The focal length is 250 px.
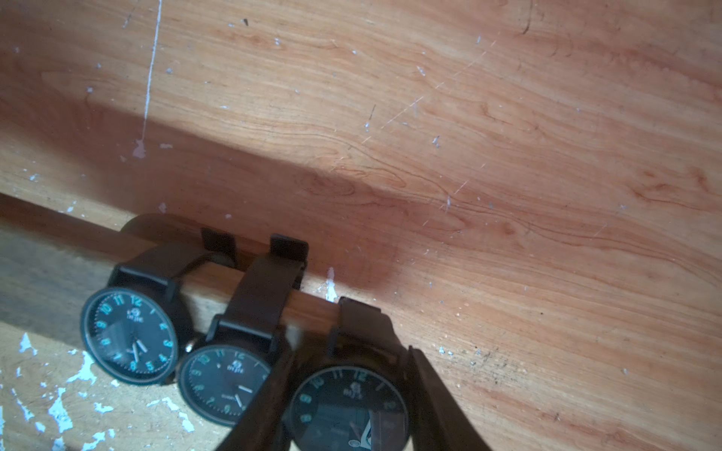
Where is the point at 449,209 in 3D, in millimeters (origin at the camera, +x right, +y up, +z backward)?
(70, 7, -183)

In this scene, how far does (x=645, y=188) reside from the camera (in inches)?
7.06

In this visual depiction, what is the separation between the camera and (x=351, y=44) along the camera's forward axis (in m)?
0.185

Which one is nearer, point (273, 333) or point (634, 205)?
point (273, 333)

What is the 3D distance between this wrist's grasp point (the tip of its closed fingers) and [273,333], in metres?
0.032

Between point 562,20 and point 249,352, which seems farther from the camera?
point 562,20

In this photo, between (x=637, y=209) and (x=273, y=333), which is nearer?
(x=273, y=333)

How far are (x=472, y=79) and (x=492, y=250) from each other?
0.116 meters

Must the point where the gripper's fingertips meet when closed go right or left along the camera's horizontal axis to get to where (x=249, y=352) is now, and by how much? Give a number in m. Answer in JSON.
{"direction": "left", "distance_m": 0.038}

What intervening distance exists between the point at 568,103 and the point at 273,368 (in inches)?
9.41

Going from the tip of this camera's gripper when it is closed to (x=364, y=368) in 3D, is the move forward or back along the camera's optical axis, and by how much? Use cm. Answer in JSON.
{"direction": "back", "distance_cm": 1.9}

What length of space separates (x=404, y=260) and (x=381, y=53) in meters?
0.142

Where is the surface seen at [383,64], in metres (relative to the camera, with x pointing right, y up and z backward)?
(0.022, 0.106, -0.185)

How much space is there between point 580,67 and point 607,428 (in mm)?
241

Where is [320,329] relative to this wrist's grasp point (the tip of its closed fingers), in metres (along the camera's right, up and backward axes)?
(-0.014, 0.011, -0.004)

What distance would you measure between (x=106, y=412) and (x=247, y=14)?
299 millimetres

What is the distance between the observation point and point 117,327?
0.316 ft

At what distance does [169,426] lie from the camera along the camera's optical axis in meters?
0.190

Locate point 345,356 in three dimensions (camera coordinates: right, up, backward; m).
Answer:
(-0.002, -0.040, -0.079)

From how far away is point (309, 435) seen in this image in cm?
7.9

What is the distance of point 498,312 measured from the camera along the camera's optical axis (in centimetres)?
18.2

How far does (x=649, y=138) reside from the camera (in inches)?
7.05

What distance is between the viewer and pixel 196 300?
0.100m

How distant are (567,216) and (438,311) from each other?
11.2 centimetres

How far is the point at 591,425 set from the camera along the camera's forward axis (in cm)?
18.1
